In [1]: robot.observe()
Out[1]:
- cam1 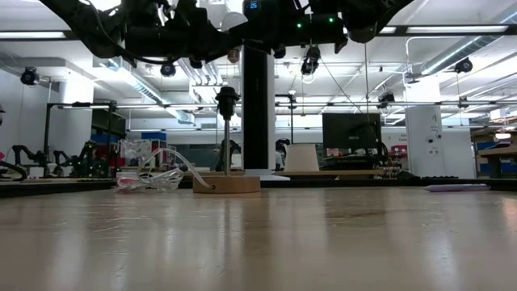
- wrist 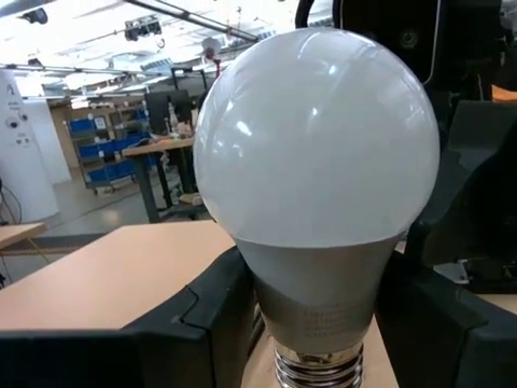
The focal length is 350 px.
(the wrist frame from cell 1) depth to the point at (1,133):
4.1 meters.
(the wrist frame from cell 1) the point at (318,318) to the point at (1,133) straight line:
5.0 meters.
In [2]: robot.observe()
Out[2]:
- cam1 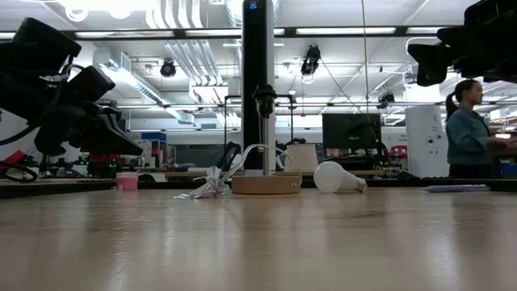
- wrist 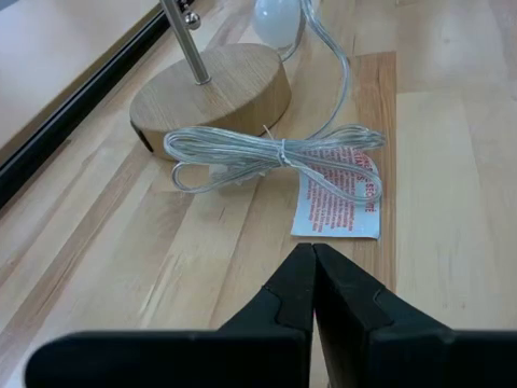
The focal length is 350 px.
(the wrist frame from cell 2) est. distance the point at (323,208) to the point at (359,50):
0.2 meters.
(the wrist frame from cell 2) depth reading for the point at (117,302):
0.2 meters.
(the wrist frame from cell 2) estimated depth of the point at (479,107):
0.2 meters.
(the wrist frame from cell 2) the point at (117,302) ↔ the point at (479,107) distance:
0.3 meters.
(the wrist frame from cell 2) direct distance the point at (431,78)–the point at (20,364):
0.3 meters.
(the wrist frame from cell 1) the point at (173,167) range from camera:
3.5 meters.
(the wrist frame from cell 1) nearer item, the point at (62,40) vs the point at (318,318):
The point at (318,318).
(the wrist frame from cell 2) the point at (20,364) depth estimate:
0.2 meters.
